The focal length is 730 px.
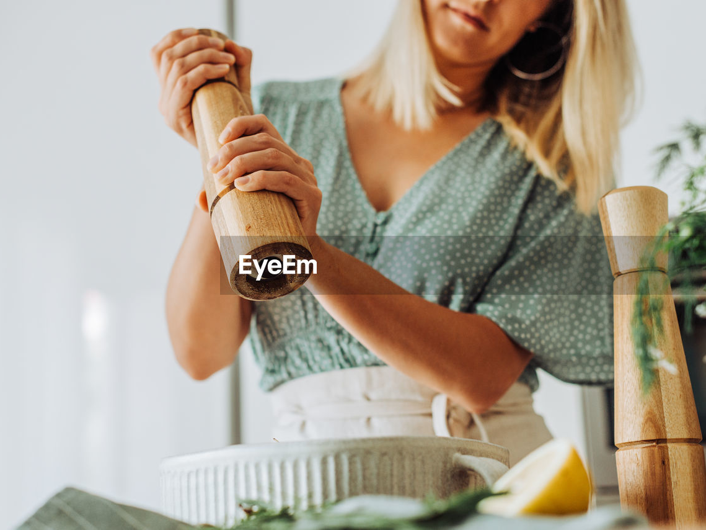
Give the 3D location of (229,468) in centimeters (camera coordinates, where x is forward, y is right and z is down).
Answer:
(33, -6, 9)

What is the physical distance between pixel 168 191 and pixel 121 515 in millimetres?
1685

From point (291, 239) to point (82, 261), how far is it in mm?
1642

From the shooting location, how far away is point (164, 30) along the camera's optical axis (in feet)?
6.55

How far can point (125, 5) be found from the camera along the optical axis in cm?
201

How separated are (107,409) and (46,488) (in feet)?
0.76

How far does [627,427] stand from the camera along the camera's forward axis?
15.7 inches

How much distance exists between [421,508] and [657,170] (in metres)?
0.28

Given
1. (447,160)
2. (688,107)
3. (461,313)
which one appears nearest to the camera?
(461,313)

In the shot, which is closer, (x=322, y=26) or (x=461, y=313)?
(x=461, y=313)

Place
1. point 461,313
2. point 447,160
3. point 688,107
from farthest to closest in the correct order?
1. point 688,107
2. point 447,160
3. point 461,313

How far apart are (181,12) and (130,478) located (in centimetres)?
124

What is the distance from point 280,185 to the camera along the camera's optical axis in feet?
1.34

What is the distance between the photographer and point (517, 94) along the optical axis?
3.18 ft

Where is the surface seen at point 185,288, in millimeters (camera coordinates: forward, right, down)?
(740, -171, 24)

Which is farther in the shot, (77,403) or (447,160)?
(77,403)

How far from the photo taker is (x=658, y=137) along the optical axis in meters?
1.67

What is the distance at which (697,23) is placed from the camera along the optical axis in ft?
5.61

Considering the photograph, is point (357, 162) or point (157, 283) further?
point (157, 283)

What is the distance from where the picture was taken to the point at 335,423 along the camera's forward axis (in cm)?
77

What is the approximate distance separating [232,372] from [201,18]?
0.97 meters

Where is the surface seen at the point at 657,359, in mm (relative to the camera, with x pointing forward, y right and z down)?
(352, 146, 45)

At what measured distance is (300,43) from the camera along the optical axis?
1.96 metres
